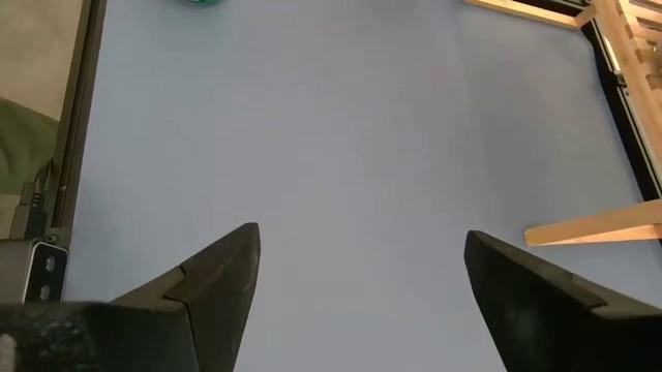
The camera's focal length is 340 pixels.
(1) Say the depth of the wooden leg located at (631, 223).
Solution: 11.8 inches
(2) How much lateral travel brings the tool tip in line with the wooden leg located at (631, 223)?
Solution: Right by 10.2 inches
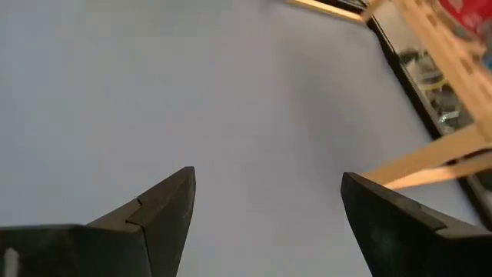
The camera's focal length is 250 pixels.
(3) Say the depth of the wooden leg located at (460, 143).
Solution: 8.3 inches
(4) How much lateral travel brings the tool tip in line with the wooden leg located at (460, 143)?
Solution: Right by 6.7 inches
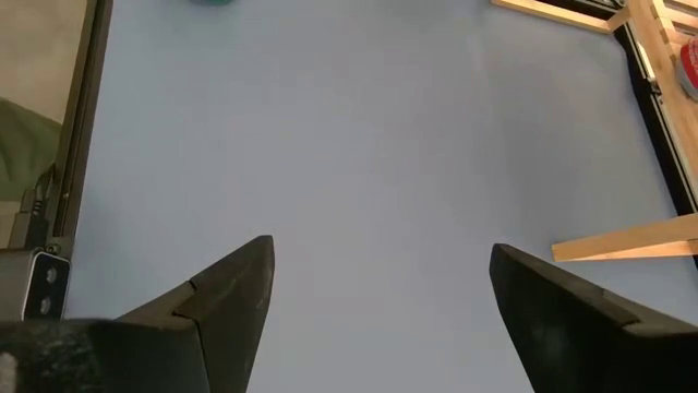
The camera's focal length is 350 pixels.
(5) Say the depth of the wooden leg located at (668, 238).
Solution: 11.8 inches
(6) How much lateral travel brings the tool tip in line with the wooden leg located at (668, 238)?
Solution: Right by 10.2 inches
